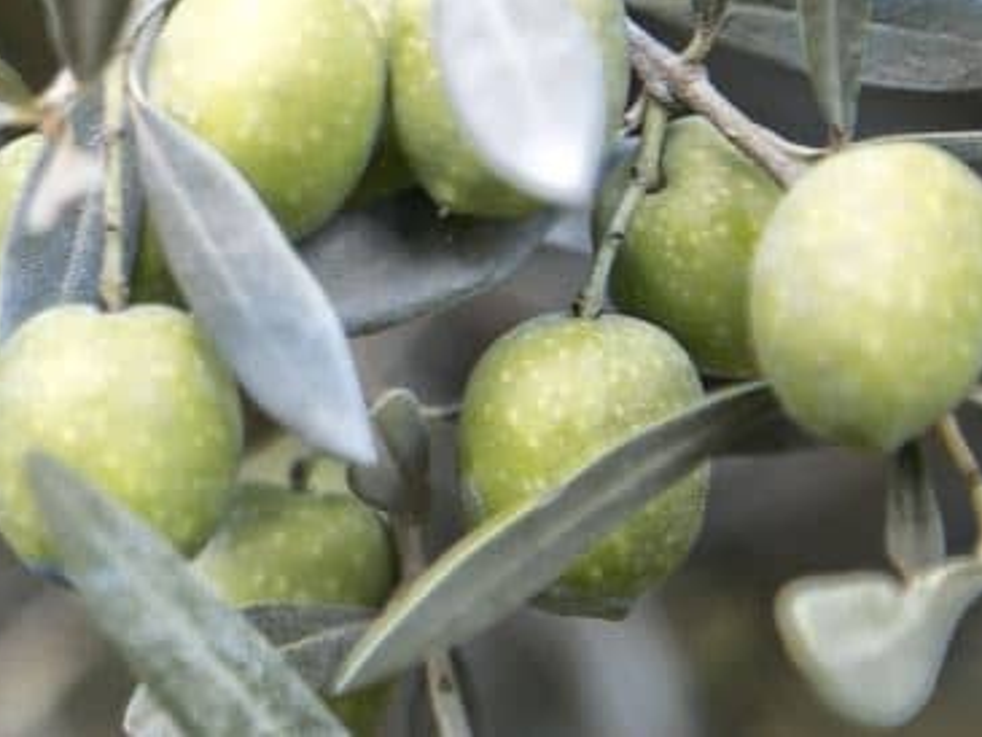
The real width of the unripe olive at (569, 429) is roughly 19 mm.
